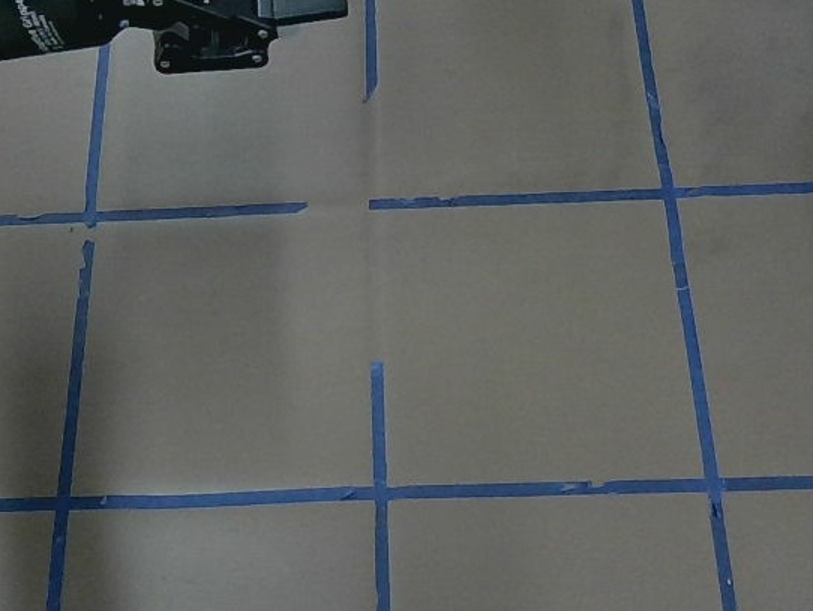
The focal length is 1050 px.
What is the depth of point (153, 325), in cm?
85.1
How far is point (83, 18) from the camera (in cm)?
47.9
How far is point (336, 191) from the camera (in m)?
0.894
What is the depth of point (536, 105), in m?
0.911
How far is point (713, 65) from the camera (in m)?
0.921
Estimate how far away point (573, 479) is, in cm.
78.3
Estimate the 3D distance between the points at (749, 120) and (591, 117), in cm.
13.4
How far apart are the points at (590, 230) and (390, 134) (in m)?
0.188
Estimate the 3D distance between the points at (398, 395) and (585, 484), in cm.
15.4
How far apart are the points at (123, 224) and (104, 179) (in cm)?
4.6
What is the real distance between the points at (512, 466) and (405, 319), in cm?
14.0
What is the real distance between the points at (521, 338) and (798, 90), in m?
0.333
